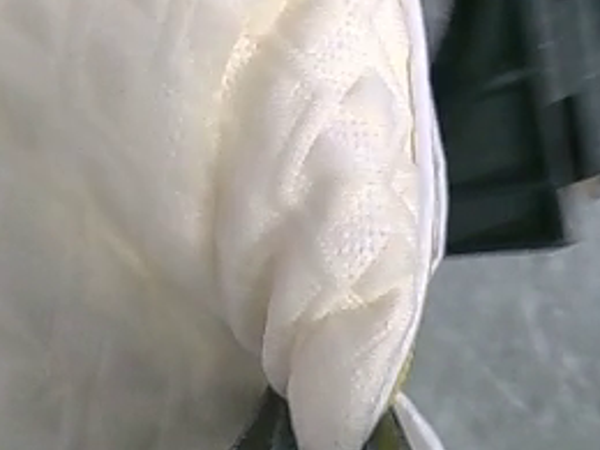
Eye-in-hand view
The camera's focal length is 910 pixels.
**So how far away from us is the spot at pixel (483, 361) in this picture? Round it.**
50 cm

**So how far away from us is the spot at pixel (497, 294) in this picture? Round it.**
51 cm

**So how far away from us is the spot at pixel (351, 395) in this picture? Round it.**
11 cm

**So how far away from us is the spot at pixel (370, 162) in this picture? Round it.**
12 cm

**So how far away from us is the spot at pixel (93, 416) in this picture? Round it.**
16 cm

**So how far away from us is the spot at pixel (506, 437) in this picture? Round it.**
51 cm

